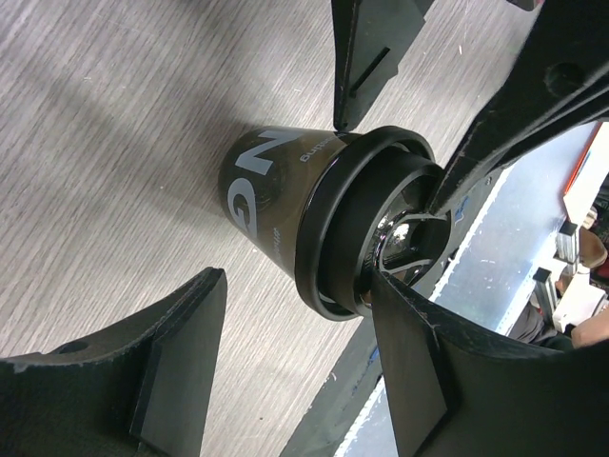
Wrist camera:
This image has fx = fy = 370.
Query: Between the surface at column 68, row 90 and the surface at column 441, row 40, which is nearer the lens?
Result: the surface at column 68, row 90
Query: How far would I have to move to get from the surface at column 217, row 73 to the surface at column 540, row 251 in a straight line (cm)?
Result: approximately 74.3 centimetres
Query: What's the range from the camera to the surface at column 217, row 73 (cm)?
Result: approximately 19.2 centimetres
